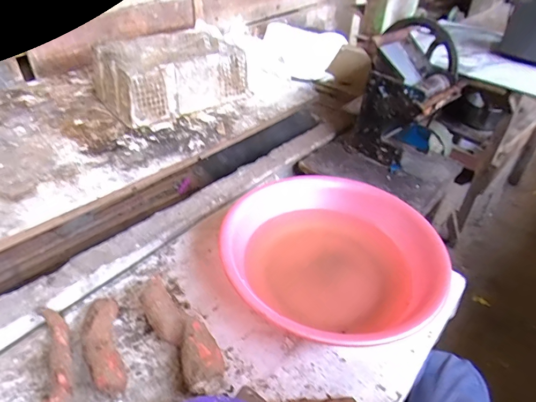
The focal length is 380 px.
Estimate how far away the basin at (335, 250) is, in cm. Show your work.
Edges: (221, 261), (450, 261)
True size ≈ 45.4 cm
Size in the image = 450 − 221 = 229 px
Depth = focal length × true size / size in the image = 380 × 45.4 / 229 = 75.3 cm
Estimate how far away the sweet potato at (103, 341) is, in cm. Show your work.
Edges: (99, 298), (110, 396)
True size ≈ 16.1 cm
Size in the image = √((110 − 99)² + (396 − 298)²) = 99 px
Depth = focal length × true size / size in the image = 380 × 16.1 / 99 = 61.8 cm
